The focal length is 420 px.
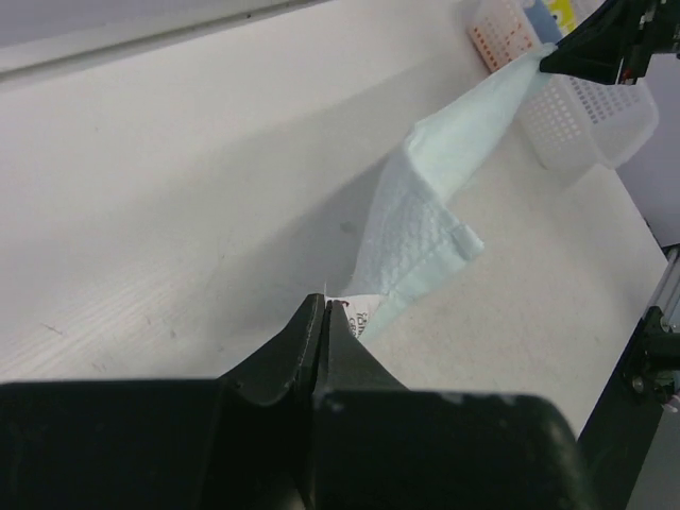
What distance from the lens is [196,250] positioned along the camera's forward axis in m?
0.391

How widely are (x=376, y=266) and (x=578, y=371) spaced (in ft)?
1.635

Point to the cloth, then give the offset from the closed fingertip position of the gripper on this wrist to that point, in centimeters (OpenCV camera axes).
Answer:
(441, 180), offset (8.1, -7.5, 15.6)

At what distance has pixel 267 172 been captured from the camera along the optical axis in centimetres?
44.3

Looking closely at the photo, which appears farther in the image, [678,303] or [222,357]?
[678,303]

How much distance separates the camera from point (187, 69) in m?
0.422

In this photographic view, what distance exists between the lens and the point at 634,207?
827 millimetres

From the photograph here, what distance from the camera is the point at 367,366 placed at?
8.7cm

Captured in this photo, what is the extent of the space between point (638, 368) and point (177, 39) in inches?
32.72

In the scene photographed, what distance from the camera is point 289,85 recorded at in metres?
0.480

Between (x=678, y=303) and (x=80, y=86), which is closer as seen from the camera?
(x=80, y=86)

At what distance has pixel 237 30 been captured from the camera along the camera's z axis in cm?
46.1

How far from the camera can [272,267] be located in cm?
42.6

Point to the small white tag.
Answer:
[361, 310]

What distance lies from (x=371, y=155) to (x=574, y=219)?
16.40 inches

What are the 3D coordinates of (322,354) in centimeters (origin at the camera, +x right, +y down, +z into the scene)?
(-0.3, 2.1, 9.3)

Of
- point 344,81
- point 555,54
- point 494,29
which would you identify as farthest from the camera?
point 494,29

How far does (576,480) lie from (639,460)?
826 mm

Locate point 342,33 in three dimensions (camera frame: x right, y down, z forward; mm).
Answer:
(6, -293, 538)
